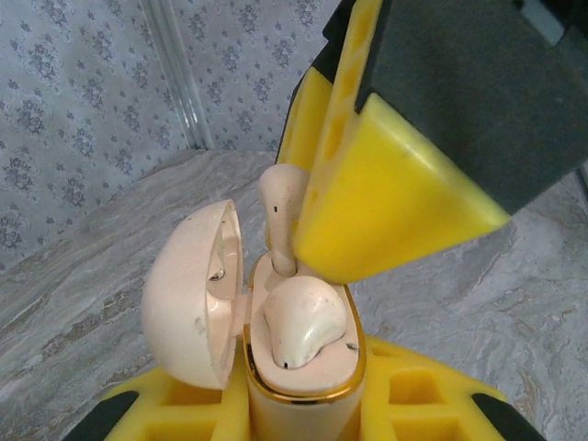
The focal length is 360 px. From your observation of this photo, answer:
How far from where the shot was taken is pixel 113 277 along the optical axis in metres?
0.446

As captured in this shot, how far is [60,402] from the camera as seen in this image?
30.9 cm

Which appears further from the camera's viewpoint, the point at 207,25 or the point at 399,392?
the point at 207,25

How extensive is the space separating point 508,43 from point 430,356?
0.284 metres

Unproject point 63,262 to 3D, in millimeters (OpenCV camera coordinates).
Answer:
(-323, 57, 491)

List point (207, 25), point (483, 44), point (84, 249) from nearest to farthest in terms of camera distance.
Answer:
point (483, 44) → point (84, 249) → point (207, 25)

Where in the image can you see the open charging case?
(188, 294)

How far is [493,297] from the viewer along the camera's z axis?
1.092 ft

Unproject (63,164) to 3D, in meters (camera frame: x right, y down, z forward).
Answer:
(-0.383, -0.092, 0.583)

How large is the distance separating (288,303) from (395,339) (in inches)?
10.91

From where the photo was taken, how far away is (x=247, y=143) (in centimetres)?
82.3

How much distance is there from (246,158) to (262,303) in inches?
25.34

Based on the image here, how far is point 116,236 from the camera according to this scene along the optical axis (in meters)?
0.527

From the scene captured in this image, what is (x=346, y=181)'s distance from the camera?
2.53 inches

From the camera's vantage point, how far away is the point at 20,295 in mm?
444

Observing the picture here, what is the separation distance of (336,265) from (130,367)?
12.82 inches

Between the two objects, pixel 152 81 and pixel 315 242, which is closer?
pixel 315 242

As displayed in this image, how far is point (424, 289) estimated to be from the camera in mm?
354
